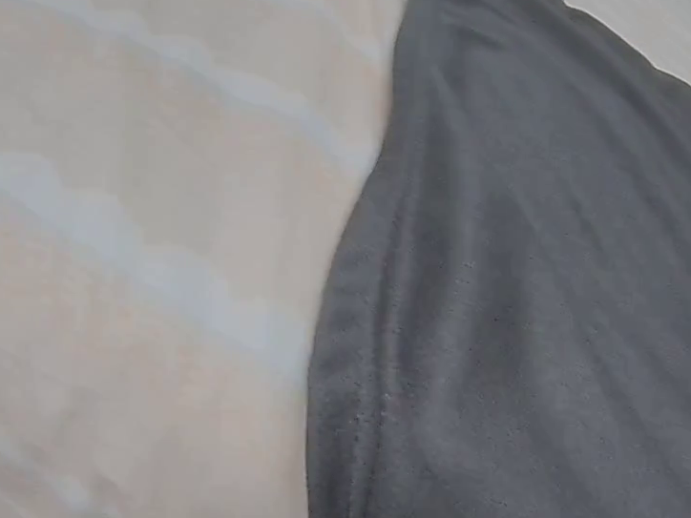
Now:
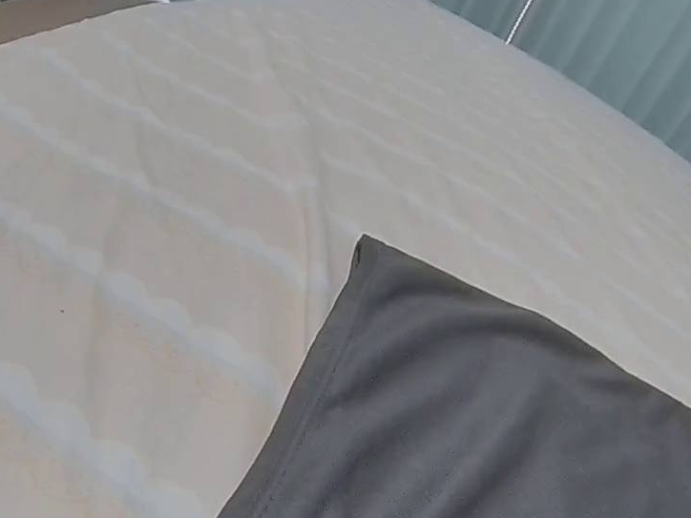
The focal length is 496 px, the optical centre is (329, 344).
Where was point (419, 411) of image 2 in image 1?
[496, 61]
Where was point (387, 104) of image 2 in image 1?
out of view
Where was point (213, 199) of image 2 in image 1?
out of view
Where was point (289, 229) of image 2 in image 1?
out of view
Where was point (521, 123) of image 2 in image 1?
out of view
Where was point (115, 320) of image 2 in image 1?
out of view
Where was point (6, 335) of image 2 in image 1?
out of view
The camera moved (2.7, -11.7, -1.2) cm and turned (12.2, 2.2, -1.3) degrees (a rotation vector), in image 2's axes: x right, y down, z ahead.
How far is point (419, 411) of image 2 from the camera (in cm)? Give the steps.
In image 1: (496, 61)
Lens distortion: too large to triangulate
Estimated depth ~ 24.5 cm
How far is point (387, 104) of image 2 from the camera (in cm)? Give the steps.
In image 1: out of view, so can't triangulate
Estimated depth ~ 51.3 cm
